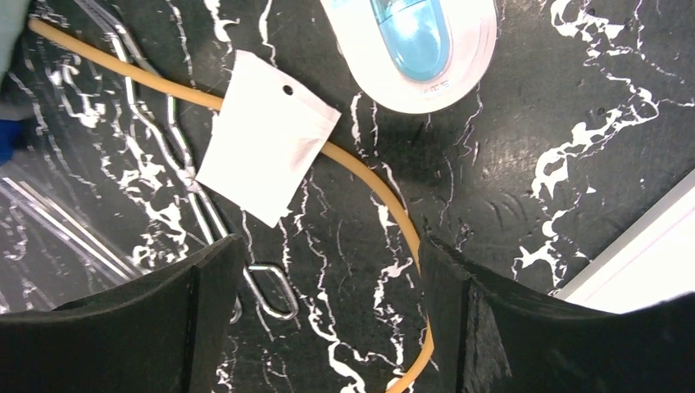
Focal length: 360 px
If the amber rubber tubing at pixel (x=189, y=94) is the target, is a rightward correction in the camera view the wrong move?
Yes.
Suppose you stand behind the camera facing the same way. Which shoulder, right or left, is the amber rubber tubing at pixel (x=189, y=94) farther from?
Right.
